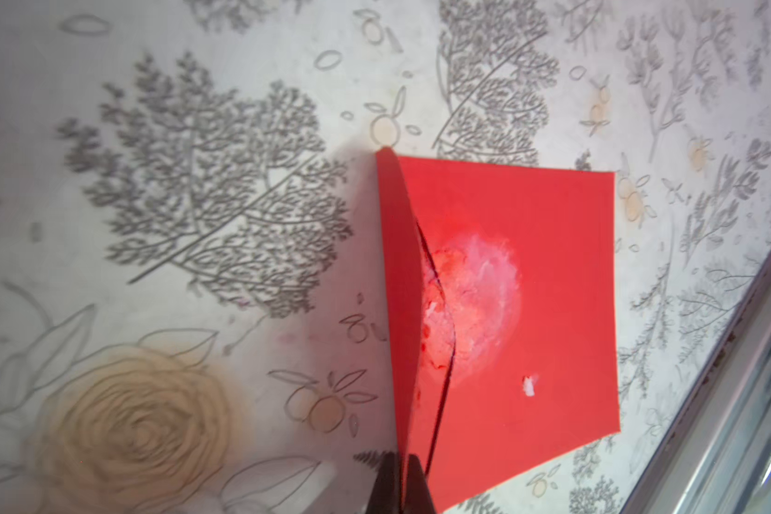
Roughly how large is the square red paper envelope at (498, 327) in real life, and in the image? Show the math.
Physical size ≈ 11.0 cm
Opposite edges: (495, 165), (502, 481)
Size in pixels = √((502 - 495)² + (481 - 165)²) = 316 px
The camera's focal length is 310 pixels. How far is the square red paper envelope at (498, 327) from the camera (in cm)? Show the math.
Distance from the camera = focal length × physical size / size in pixels = 310 × 11.0 / 316 = 10.8 cm
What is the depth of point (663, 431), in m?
0.163
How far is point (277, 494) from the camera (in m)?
0.086
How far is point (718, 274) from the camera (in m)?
0.173
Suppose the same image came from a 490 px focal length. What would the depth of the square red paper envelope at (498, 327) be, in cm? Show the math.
Distance from the camera = focal length × physical size / size in pixels = 490 × 11.0 / 316 = 17.1 cm
